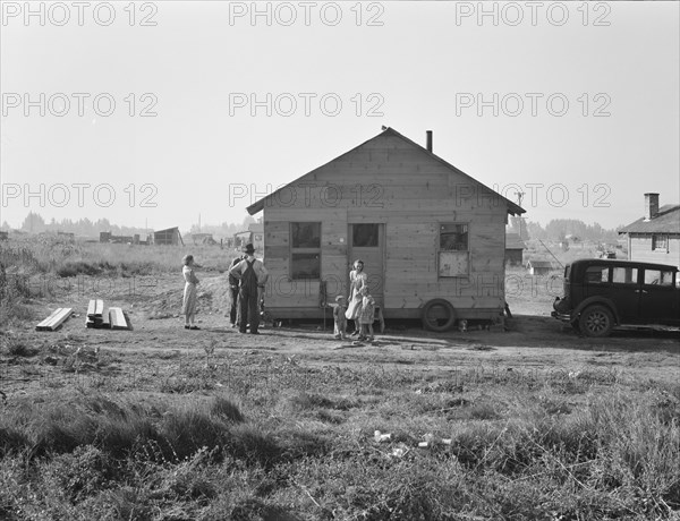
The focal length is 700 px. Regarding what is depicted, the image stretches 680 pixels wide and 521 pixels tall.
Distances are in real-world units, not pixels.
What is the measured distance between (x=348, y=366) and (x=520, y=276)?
28255mm

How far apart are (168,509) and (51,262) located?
1109 inches

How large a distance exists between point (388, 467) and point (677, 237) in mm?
38614

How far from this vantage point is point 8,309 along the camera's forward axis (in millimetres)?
18031

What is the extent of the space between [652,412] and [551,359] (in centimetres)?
478

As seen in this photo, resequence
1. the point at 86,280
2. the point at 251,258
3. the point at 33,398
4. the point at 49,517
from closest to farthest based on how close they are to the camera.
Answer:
the point at 49,517
the point at 33,398
the point at 251,258
the point at 86,280

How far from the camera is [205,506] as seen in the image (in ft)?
24.9

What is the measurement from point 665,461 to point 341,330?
8.86 meters

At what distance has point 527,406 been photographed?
386 inches

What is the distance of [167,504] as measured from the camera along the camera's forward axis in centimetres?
761

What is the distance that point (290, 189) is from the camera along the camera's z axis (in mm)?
18000

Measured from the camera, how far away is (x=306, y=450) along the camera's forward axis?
863 cm

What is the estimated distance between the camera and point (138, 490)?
769 cm

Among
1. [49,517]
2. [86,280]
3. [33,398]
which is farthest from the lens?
[86,280]

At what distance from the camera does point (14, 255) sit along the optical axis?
30812mm

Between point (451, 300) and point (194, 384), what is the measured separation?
357 inches

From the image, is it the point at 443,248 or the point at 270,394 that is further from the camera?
the point at 443,248

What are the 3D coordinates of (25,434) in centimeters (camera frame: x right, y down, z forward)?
(-368, 204, 825)

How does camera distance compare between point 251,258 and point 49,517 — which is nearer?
point 49,517

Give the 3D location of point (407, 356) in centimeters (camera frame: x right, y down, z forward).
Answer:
(135, 192, 1415)

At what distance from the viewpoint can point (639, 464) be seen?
8445mm

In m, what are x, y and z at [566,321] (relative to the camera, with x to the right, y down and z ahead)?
(5.67, 1.52, 17.67)

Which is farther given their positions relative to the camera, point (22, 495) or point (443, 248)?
point (443, 248)
